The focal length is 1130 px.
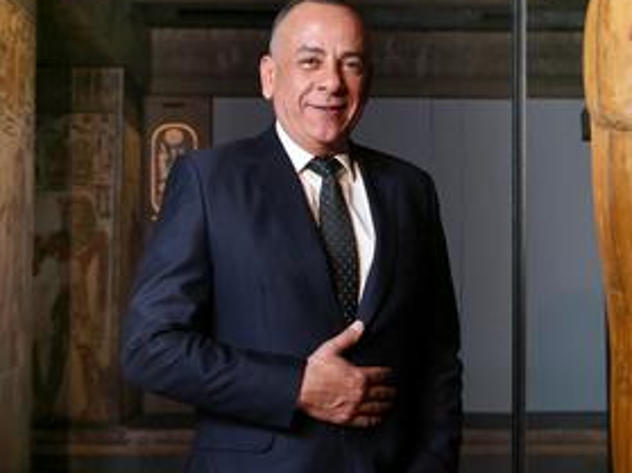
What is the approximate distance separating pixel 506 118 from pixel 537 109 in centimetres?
82

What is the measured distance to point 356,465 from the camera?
5.92ft

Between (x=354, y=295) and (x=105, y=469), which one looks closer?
(x=354, y=295)

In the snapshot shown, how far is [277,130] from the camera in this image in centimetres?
198

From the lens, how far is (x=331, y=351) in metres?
1.76

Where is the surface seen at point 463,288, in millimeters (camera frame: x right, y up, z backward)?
(507, -178, -3877)

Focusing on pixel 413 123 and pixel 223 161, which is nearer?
pixel 223 161

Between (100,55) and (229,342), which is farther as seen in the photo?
(100,55)

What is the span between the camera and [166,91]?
13.7 feet

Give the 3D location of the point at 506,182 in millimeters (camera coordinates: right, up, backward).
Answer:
(664, 190, -3923)

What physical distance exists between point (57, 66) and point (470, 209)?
5.86 ft

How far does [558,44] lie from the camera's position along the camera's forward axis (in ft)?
10.2

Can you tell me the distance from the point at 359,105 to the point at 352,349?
0.43m

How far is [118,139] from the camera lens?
14.1 ft

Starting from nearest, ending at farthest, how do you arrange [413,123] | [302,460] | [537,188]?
[302,460] → [537,188] → [413,123]

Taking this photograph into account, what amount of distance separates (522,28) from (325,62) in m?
1.19

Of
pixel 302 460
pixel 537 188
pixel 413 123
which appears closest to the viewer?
pixel 302 460

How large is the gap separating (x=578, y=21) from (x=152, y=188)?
1747 mm

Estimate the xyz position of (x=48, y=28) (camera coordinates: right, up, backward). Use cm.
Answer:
(-108, 85, -458)

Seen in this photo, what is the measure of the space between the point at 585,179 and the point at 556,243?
0.22m

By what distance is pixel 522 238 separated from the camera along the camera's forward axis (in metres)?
2.94

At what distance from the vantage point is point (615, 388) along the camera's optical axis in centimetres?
288

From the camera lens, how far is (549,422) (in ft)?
11.0
